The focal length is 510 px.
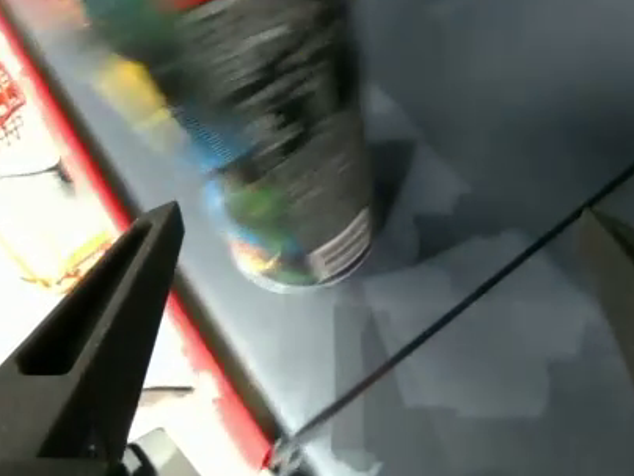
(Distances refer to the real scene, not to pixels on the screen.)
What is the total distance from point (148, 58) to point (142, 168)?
6.58 inches

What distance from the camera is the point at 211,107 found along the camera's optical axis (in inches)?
4.62

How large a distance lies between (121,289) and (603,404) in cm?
17.9

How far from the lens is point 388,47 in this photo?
0.271 m

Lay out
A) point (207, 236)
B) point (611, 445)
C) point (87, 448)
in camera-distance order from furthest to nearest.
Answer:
point (207, 236) → point (611, 445) → point (87, 448)

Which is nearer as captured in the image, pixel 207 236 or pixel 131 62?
pixel 131 62

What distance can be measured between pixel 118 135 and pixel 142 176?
30 millimetres

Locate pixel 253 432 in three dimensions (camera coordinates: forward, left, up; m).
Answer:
(0.211, 0.025, -0.078)

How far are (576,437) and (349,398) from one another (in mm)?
86

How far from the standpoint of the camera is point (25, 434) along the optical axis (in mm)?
69

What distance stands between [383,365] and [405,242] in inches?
2.13

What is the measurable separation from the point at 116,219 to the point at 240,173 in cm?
14.0

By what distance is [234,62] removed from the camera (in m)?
0.108

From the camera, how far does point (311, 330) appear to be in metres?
0.218

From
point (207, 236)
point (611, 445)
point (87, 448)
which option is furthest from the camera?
point (207, 236)

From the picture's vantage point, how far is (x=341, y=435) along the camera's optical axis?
0.199 meters

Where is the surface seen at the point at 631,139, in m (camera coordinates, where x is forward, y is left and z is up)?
(0.229, -0.145, 0.046)

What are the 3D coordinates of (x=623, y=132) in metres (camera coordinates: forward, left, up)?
(0.231, -0.142, 0.049)

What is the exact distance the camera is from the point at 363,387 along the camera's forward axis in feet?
0.675

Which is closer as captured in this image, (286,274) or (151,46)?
(151,46)

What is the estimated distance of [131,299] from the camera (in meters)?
0.094

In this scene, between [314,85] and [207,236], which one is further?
[207,236]

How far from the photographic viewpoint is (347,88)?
136 mm
